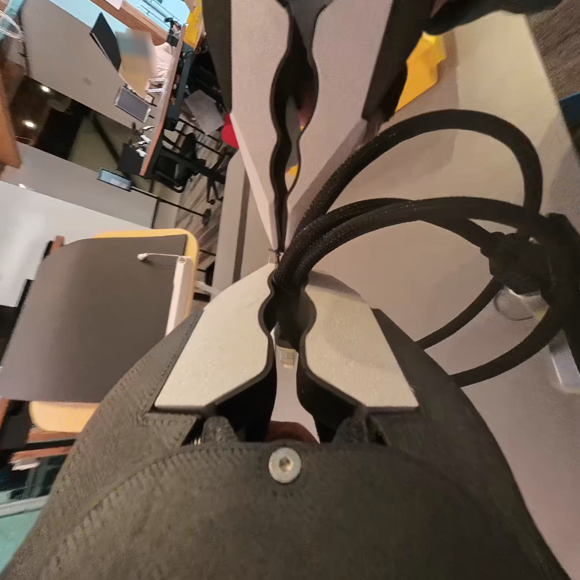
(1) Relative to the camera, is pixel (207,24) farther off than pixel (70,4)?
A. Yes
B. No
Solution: B.
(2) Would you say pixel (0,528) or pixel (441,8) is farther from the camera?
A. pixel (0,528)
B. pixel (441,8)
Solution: A.
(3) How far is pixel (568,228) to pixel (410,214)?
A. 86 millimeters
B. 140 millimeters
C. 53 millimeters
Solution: C.
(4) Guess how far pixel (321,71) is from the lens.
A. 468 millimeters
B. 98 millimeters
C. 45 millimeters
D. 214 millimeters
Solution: B.
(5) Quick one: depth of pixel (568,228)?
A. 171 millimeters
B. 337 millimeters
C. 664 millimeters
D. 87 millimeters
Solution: D.
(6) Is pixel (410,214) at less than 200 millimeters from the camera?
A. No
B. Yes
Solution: B.
